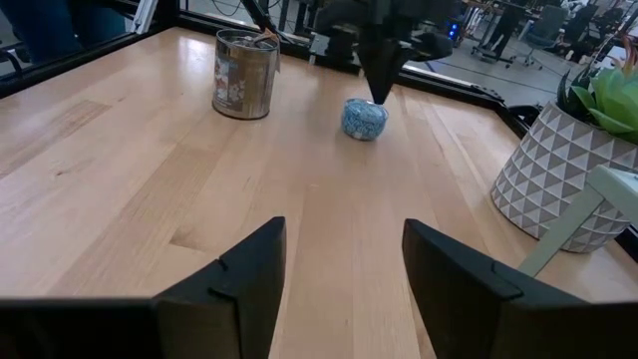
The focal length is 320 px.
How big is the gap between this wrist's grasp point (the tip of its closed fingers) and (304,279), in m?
0.150

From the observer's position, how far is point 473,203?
15.14 inches

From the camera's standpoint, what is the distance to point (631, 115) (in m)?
0.270

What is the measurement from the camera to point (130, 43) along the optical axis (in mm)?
542

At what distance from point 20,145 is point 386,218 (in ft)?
1.128

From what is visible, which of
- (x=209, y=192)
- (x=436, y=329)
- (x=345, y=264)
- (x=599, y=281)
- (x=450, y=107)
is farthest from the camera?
(x=450, y=107)

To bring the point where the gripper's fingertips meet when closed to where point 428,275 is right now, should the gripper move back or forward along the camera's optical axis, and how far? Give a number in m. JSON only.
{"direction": "back", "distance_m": 0.022}

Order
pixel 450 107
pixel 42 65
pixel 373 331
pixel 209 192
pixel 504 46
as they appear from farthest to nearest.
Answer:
pixel 504 46, pixel 450 107, pixel 42 65, pixel 209 192, pixel 373 331

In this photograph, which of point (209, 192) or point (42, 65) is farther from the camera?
point (42, 65)

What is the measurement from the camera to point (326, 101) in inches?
20.87

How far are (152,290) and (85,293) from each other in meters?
0.038

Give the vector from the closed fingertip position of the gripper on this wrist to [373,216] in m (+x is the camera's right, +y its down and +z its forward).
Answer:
(0.045, 0.021, 0.213)

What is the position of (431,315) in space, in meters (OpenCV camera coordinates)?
(0.030, 0.037, 0.086)

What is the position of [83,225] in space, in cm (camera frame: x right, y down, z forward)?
(-17.2, 3.6, 23.6)

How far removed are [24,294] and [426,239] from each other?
232mm

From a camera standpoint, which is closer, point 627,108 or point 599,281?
point 627,108

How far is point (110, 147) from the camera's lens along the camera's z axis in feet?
1.029

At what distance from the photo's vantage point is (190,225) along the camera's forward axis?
26.0cm

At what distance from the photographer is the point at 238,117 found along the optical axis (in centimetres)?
41.2

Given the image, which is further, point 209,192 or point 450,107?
point 450,107

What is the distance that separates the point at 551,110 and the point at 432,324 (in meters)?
0.346

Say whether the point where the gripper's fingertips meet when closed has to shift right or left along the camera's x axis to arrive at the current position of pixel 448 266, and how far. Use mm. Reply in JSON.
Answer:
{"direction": "right", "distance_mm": 21}

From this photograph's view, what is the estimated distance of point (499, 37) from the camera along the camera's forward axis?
194.48 inches

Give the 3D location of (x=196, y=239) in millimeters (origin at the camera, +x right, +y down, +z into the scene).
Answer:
(-93, 48, 250)

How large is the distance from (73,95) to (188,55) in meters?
0.227

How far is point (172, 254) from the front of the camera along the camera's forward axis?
235 mm

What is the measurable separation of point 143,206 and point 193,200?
0.130 feet
